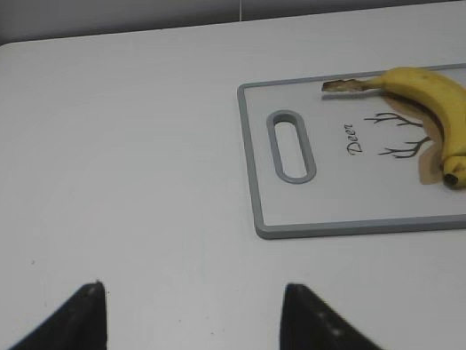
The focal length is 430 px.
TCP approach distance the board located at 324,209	27.7 cm.
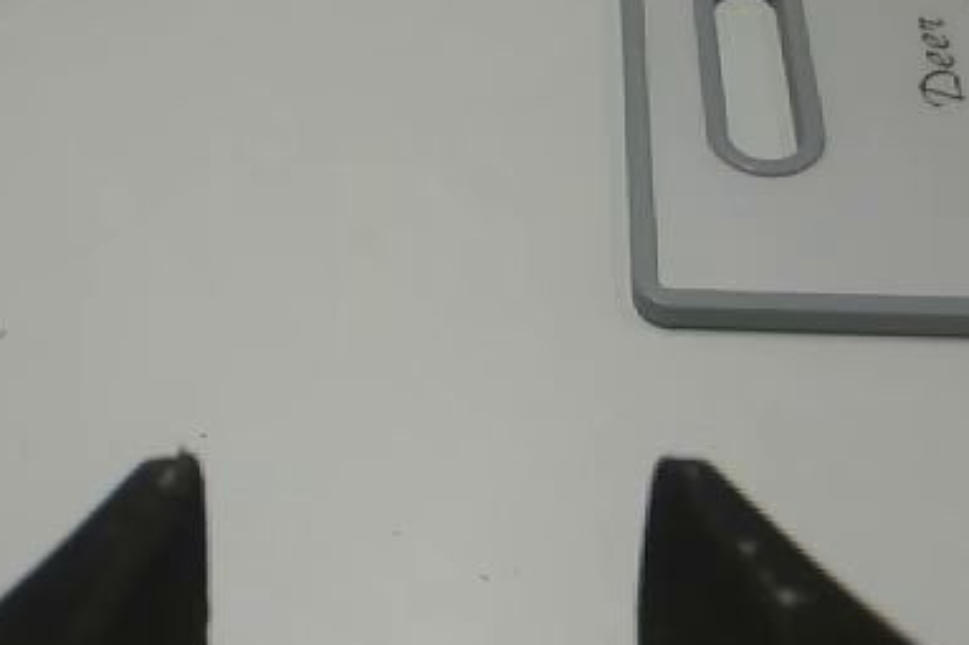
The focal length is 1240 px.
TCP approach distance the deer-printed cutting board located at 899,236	27.8 cm.
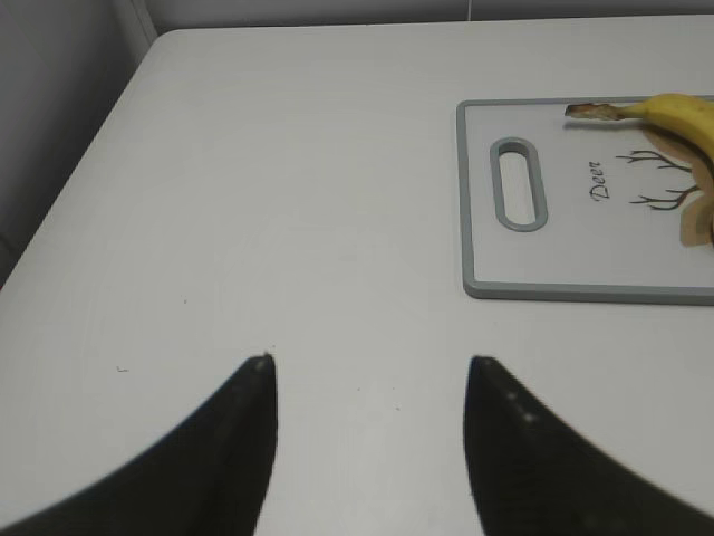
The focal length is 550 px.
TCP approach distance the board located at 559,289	25.4 cm.
